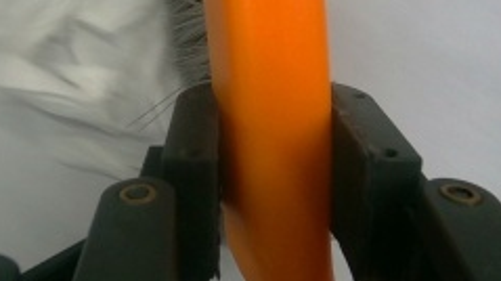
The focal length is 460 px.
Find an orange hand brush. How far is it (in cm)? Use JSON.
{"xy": [263, 3], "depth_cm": 8.3}
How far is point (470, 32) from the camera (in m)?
0.162
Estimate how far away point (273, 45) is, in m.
0.084
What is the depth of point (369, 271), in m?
0.078
